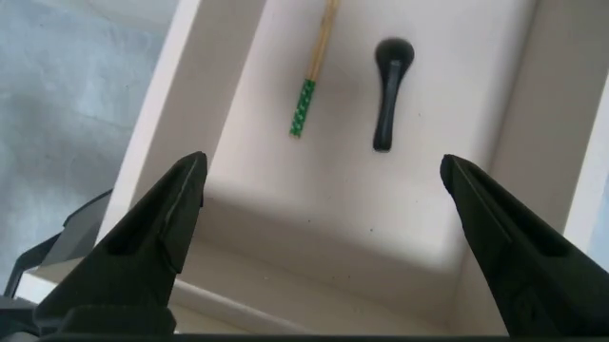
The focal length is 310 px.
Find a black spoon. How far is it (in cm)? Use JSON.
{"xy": [394, 52], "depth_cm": 37.9}
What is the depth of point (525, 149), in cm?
30.8
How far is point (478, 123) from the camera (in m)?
0.383
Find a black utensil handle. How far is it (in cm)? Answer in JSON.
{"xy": [382, 143], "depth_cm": 38.2}
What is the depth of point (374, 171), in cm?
39.1
